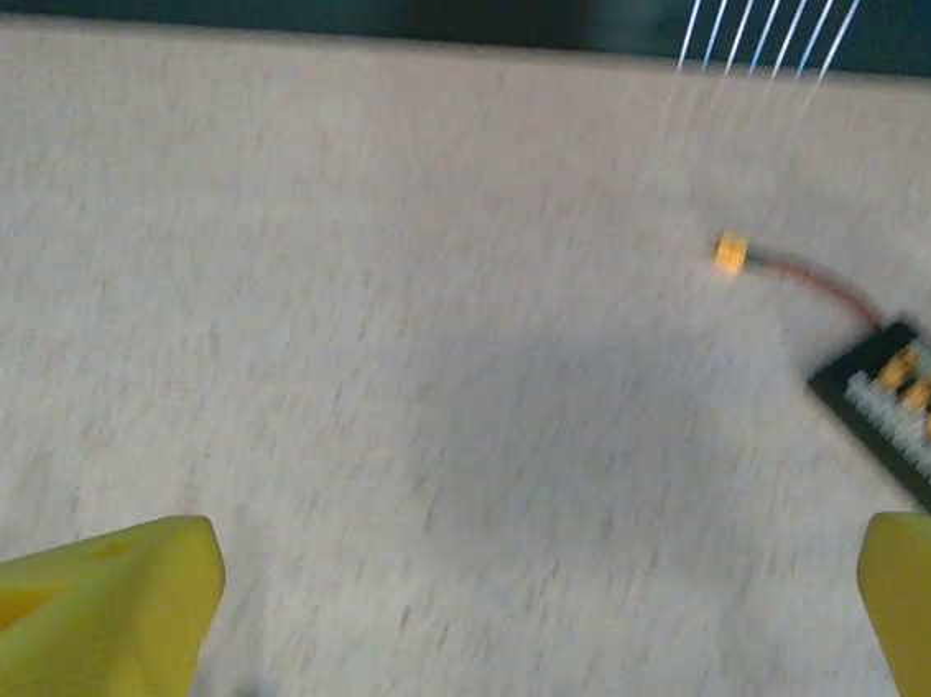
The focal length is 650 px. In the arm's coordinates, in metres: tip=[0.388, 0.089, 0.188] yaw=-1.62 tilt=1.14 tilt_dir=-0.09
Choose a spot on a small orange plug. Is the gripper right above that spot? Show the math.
Small orange plug: pixel (732, 253)
Where the gripper would land: below the image
Offset right in the image ≈ 0.124 m
Offset up in the image ≈ 0.218 m
Image right, in the arm's axes = (cos(yaw), sin(yaw)) = (cos(-1.62), sin(-1.62)) = (-0.049, -0.999)
Image up, in the arm's axes = (-sin(yaw), cos(yaw)) = (0.999, -0.049)
Move = offset right * image right + offset up * image up = 0.124 * (-0.049, -0.999) + 0.218 * (0.999, -0.049) = (0.212, -0.135) m
New position = tip + move = (0.388, 0.089) + (0.212, -0.135) = (0.600, -0.046) m
Distance to move = sqrt(0.212^2 + (-0.135)^2) = 0.251 m
Lined up (within 0.02 m)? 0.251 >= 0.02, so no
